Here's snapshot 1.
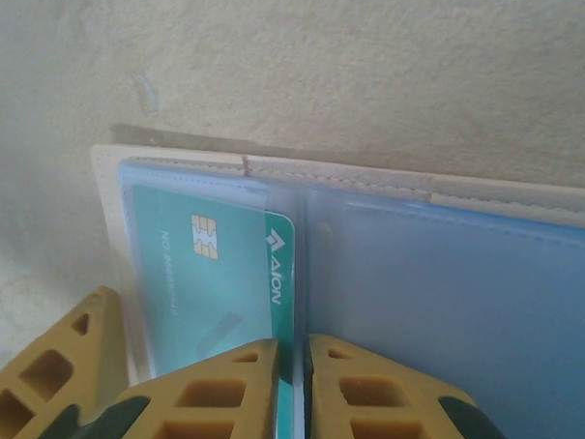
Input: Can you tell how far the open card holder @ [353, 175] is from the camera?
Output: 0.080m.
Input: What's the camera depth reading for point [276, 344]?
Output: 0.086m.
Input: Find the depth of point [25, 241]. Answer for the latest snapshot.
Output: 0.192m.
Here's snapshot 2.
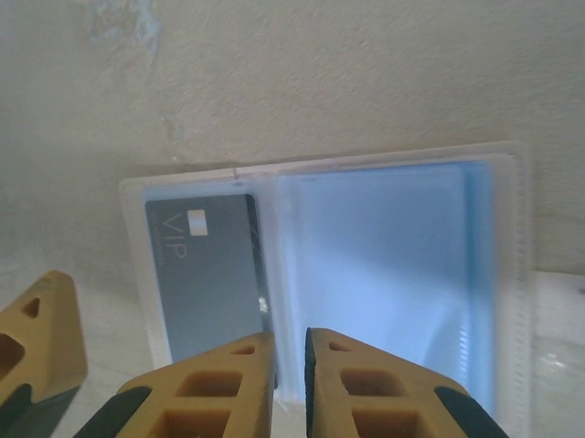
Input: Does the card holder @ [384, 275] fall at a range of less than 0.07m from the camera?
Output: No.
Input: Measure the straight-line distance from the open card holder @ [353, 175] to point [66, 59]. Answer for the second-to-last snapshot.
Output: 0.110m.
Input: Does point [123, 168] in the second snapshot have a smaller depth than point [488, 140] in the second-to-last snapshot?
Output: No.
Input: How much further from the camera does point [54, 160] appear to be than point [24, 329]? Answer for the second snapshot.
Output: 0.083m.
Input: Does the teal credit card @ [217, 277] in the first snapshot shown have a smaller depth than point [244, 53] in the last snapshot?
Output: Yes.
